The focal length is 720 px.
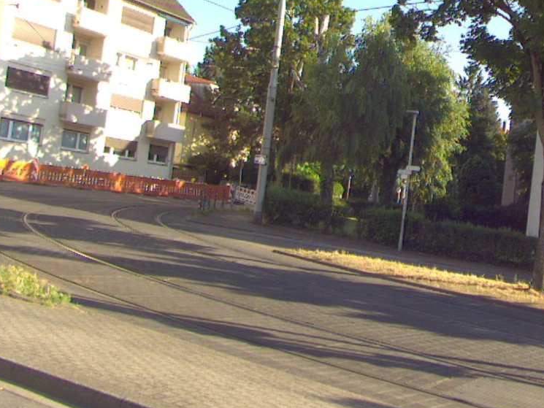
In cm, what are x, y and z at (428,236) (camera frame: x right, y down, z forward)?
(525, 107, 2370)

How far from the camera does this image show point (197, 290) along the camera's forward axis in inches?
430

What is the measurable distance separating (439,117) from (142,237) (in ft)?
62.7

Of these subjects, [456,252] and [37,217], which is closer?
[37,217]

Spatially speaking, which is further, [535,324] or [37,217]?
[37,217]

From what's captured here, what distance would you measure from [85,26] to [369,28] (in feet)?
76.3

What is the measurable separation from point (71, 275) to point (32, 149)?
35606 mm

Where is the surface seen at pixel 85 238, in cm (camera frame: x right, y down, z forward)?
(-396, 71, 1654)

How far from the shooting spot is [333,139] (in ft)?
92.0

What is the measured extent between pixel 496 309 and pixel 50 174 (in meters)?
29.8

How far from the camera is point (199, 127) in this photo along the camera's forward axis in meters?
66.1

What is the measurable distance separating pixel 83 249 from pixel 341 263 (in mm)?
5721

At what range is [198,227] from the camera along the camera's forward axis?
2529cm

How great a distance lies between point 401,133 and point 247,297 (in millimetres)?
24715

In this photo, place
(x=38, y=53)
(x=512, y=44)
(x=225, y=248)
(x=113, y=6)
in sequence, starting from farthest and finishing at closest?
1. (x=113, y=6)
2. (x=38, y=53)
3. (x=225, y=248)
4. (x=512, y=44)

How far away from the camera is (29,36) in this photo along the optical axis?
4385cm

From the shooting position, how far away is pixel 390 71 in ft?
92.8

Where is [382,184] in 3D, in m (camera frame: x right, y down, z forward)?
(5.45, -0.92, 34.94)

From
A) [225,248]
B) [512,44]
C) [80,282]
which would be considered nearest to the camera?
[80,282]

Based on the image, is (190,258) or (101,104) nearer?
(190,258)

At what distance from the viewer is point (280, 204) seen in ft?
89.0

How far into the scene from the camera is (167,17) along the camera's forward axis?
51.3 meters

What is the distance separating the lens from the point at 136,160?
50.6 meters
